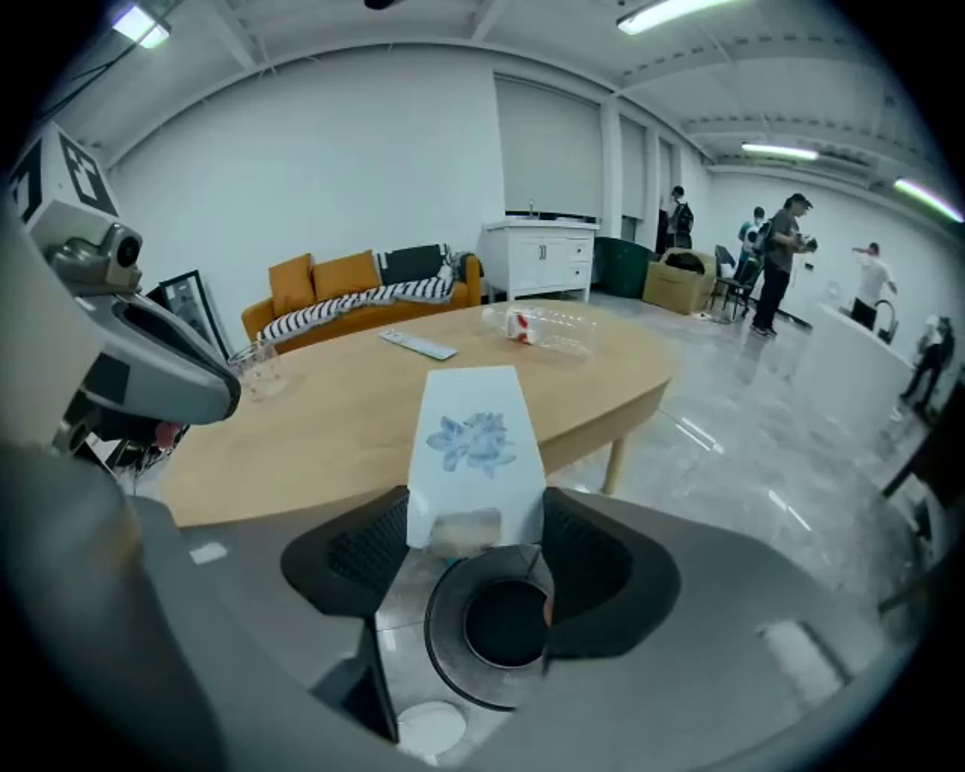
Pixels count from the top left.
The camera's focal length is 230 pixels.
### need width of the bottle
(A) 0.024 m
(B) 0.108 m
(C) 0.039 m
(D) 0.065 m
D

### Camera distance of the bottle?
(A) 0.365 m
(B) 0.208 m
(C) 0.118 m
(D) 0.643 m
A

